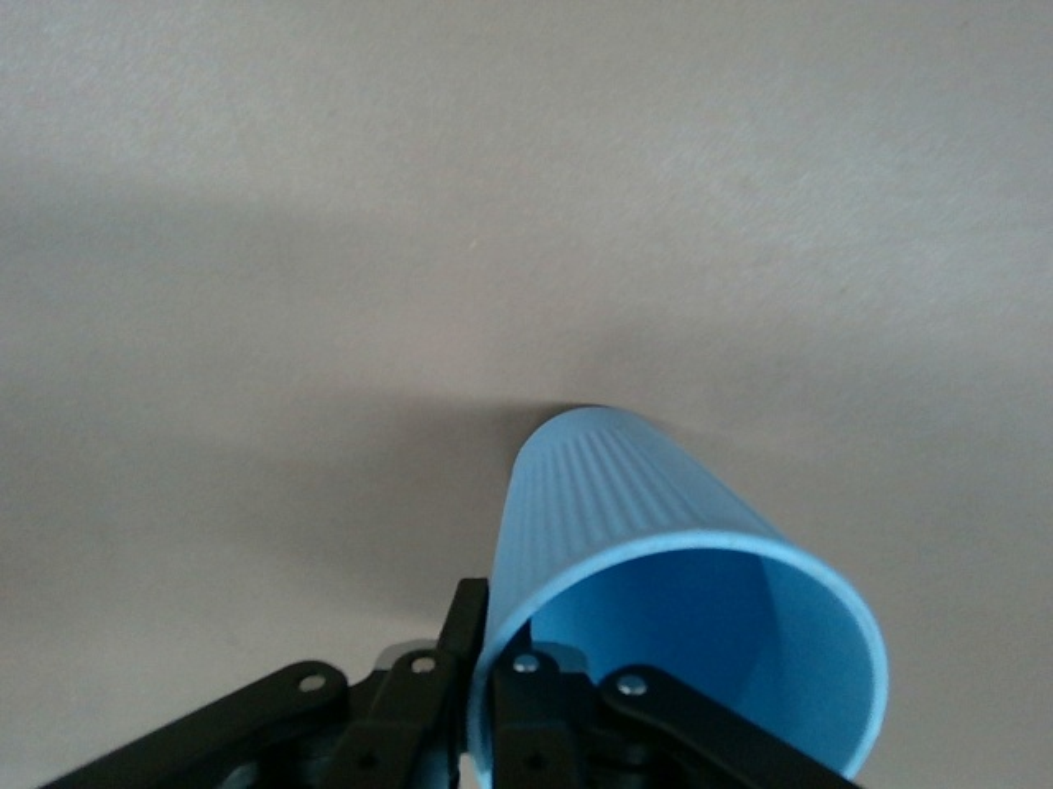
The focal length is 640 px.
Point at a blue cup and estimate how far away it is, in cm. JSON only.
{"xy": [762, 612], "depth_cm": 16.5}
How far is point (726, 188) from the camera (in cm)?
18.8
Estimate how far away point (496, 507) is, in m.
0.213
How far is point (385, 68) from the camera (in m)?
0.177
